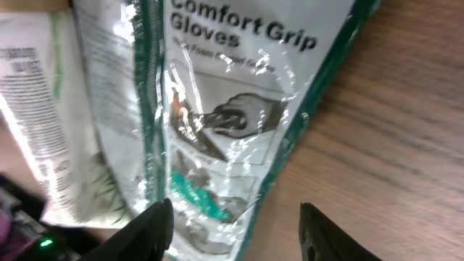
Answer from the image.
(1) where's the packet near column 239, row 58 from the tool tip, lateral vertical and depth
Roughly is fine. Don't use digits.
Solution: four millimetres to the right, then fifty-nine millimetres up, then fifteen millimetres forward
